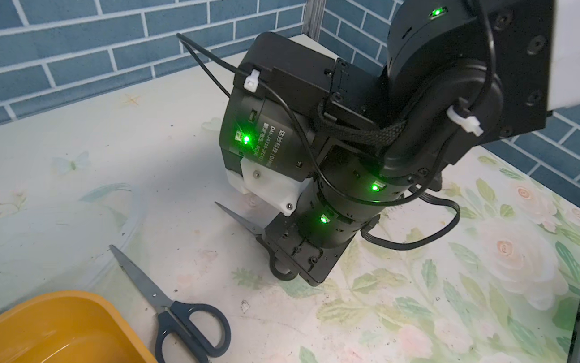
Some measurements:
> how about the point at (178, 53), is it farther than 93 centimetres from the camera
(yes/no)
No.
> From the camera, how far is the point at (186, 11) in centimetres? No need to be exact. Number only.
55
> Check if the point at (566, 183) is closer to camera than the point at (393, 234). (yes/no)
No.
> Determine whether the point at (129, 40) is positioned farther from the camera than the point at (26, 333). (yes/no)
Yes.
> Depth of the point at (469, 21) from the viewer in centimetres? No need to be exact. Number only.
12
> I need the actual distance from the point at (566, 183) to the point at (129, 40), not the on-screen one. Measure in centimetres. No need to be exact. Number only.
79
